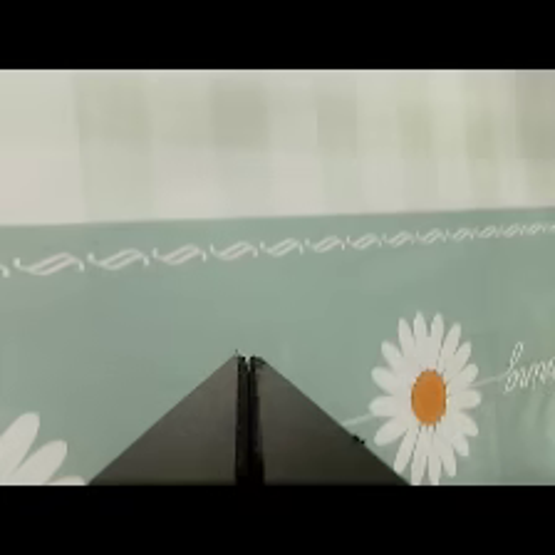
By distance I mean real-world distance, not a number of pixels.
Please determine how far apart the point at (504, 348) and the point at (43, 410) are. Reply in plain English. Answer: The actual distance between the point at (504, 348) and the point at (43, 410) is close to 35.7 cm.
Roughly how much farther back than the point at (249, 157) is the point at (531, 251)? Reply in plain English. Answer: How much farther the point at (531, 251) is than the point at (249, 157) from the camera: 15.9 cm.
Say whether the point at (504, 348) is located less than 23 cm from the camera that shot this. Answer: No.
